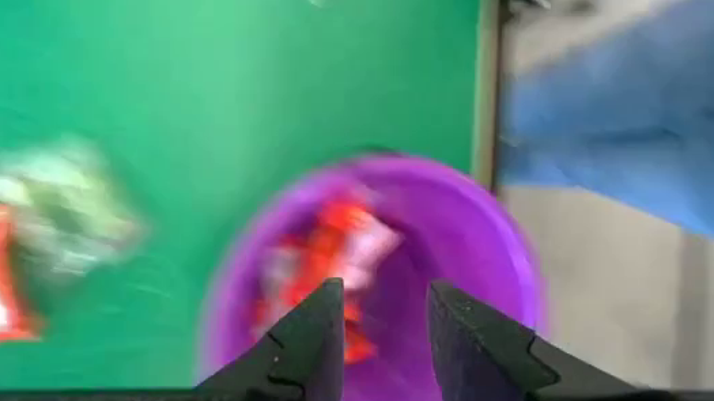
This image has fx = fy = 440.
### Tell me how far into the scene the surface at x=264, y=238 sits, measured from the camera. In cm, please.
17.2

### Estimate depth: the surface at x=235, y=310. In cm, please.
17.1

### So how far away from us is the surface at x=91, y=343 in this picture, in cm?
26.1

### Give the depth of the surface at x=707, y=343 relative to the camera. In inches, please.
72.3

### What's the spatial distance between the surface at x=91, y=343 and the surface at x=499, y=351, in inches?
10.8

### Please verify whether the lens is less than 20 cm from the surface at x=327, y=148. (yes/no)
No

